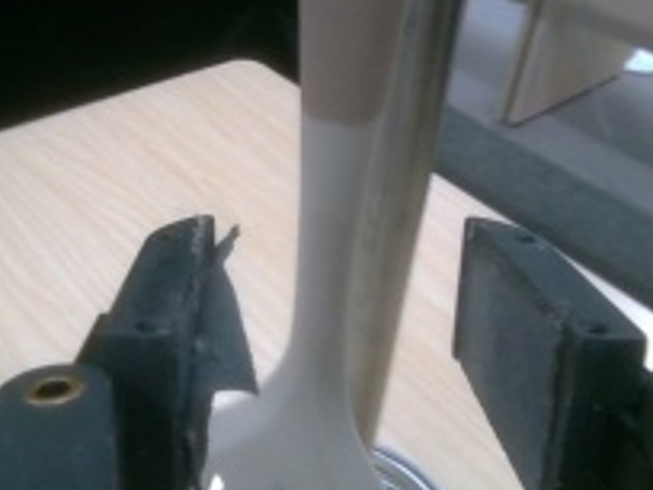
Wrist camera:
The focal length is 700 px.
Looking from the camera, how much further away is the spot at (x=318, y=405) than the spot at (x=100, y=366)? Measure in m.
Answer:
0.09 m, approximately.
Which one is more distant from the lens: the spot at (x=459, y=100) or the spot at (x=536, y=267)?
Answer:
The spot at (x=459, y=100).
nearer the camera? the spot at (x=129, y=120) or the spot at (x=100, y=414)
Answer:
I'd say the spot at (x=100, y=414).
